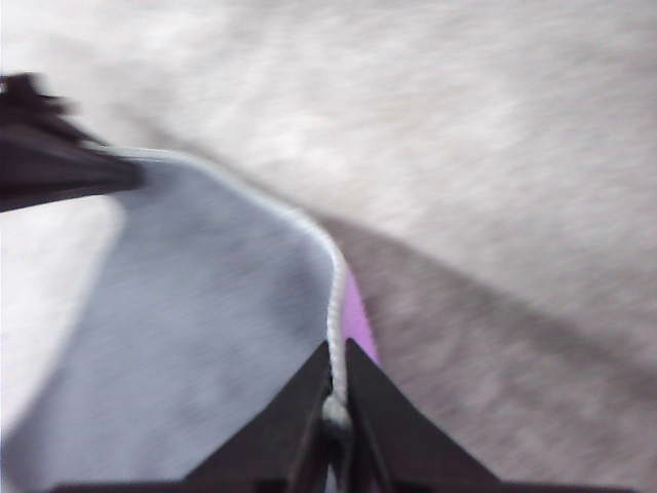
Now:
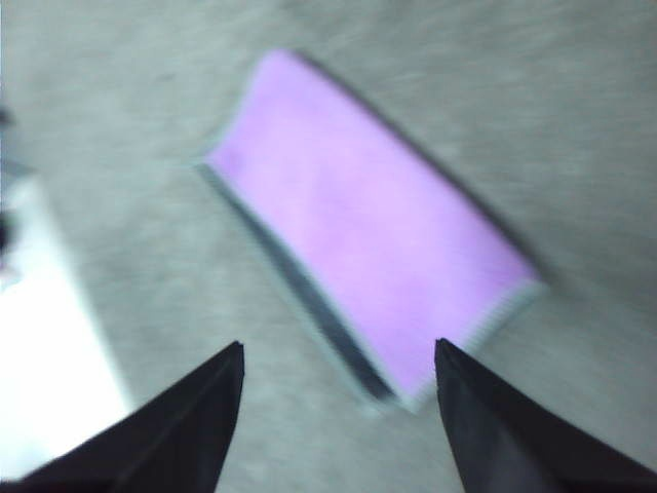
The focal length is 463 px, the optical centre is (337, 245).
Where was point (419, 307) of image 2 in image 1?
out of view
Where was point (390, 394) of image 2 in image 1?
out of view
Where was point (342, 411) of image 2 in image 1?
out of view
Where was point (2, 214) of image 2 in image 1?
out of view
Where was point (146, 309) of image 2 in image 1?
out of view
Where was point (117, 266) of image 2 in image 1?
out of view
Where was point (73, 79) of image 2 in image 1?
out of view
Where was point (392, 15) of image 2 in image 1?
[170, 240]
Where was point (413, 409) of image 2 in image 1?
out of view
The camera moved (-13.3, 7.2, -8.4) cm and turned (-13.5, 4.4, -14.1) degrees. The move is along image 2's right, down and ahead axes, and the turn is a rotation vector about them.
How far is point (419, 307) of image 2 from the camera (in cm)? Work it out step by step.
Same point in image 1: out of view, so can't triangulate
Depth ≈ 26.2 cm
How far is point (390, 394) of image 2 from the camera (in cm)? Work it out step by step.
Same point in image 1: out of view, so can't triangulate
Depth ≈ 26.3 cm
